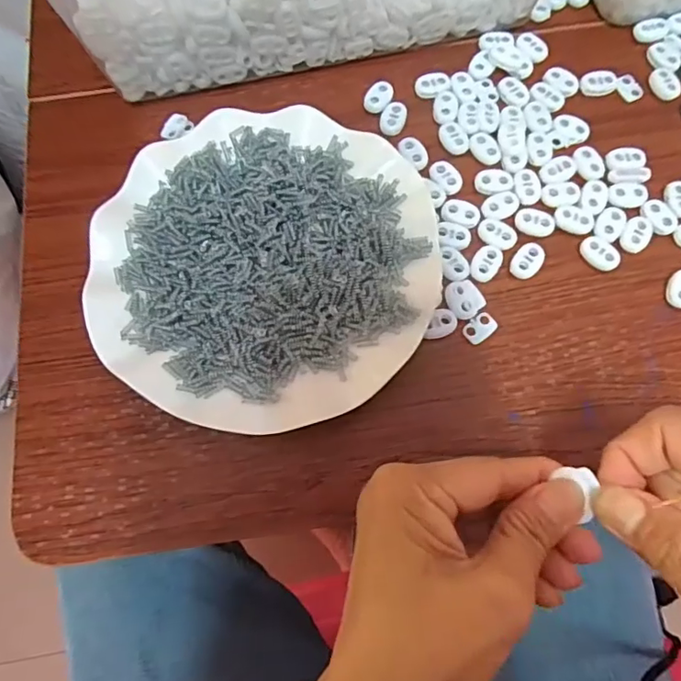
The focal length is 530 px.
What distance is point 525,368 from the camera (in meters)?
0.289

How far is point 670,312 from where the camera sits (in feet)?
0.969

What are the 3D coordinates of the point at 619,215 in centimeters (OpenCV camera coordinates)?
(16.1, -7.2, 30.6)

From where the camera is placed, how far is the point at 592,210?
12.15 inches

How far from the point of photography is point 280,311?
286 millimetres

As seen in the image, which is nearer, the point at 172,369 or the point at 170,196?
the point at 172,369

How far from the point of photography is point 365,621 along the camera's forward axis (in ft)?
0.608

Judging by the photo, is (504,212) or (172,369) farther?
(504,212)

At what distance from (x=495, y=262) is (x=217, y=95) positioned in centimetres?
21.0

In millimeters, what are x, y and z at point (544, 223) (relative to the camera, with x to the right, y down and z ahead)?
(118, -68, 307)

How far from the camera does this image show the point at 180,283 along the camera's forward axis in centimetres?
28.9

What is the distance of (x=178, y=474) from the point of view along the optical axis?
0.922 ft

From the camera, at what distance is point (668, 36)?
0.345 meters

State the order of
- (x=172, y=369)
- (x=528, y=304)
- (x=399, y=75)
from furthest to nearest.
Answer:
(x=399, y=75) > (x=528, y=304) > (x=172, y=369)

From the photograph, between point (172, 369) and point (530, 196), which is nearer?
point (172, 369)

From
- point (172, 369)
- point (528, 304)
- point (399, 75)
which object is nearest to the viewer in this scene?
point (172, 369)

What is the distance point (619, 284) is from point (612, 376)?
0.055m

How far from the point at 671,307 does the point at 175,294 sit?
27.4 centimetres

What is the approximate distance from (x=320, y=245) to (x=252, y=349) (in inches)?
2.67

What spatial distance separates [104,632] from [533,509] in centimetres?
31.3

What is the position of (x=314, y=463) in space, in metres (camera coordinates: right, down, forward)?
(-0.014, 0.064, 0.274)

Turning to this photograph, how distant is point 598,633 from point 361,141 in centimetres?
34.9

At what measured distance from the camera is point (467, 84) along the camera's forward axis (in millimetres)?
338
